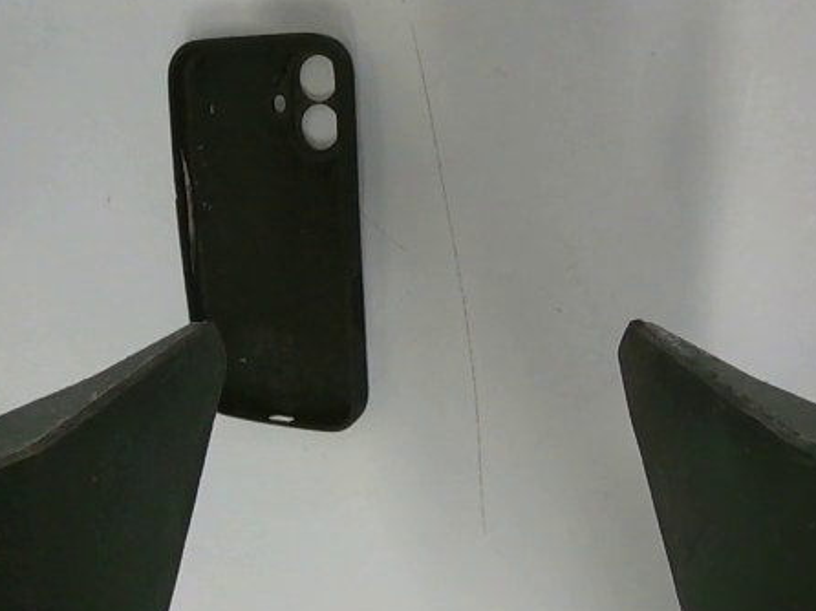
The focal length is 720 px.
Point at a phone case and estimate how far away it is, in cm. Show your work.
Location: (268, 191)
Opposite edges: (260, 38), (277, 423)
Apparent size = sqrt((277 - 260)^2 + (423 - 38)^2) = 385 px
Actual size ≈ 15.4 cm
Distance = focal length * actual size / apparent size = 720 * 15.4 / 385 = 28.8 cm
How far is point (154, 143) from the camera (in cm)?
29.7
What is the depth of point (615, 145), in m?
0.228
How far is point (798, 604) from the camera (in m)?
0.080
